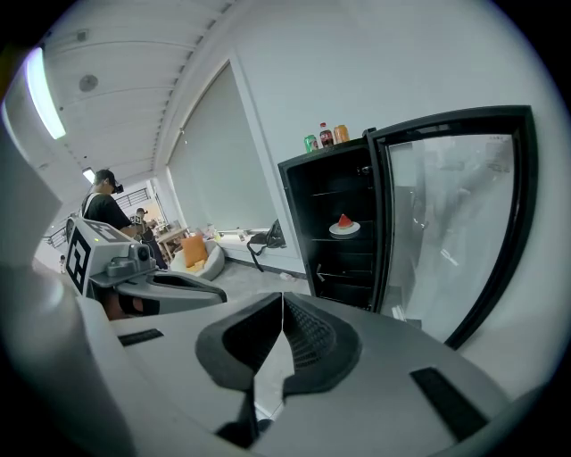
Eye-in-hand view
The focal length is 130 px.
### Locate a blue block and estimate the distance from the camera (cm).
not in view

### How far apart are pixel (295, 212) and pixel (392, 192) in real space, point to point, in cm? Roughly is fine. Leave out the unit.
38

